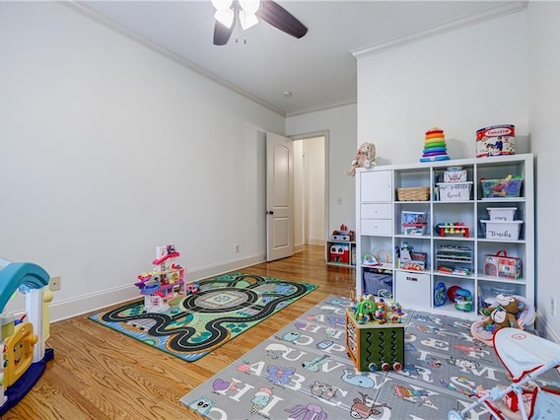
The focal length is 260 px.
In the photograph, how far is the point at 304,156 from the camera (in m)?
6.43

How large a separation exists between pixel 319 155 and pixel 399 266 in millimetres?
4646

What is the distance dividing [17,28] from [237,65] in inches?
77.0

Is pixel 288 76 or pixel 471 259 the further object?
pixel 288 76

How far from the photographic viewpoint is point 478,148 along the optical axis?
2.18 meters

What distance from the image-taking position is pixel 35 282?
5.09 ft

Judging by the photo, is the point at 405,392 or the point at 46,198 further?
the point at 46,198

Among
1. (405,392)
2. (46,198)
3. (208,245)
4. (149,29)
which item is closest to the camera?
(405,392)

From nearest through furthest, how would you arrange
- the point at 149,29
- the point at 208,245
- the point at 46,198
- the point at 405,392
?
the point at 405,392 → the point at 46,198 → the point at 149,29 → the point at 208,245

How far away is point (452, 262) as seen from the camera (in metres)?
2.39

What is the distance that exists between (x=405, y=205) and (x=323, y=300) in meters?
1.26

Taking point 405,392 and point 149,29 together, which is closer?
point 405,392

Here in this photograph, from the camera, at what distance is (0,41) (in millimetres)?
1986

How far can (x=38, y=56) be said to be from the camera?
2.15m

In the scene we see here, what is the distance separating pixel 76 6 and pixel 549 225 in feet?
13.1

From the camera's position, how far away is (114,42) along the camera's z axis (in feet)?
8.49

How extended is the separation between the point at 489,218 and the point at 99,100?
364 centimetres

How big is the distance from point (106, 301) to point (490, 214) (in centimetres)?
348

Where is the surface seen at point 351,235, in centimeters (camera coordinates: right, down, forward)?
(114, 40, 411)

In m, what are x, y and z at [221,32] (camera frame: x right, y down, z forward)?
(-0.46, -1.42, 2.12)

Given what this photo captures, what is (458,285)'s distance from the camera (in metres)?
2.39

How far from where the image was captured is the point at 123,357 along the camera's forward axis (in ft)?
5.53

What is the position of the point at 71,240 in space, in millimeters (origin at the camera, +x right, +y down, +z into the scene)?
(-1783, 258, 2336)
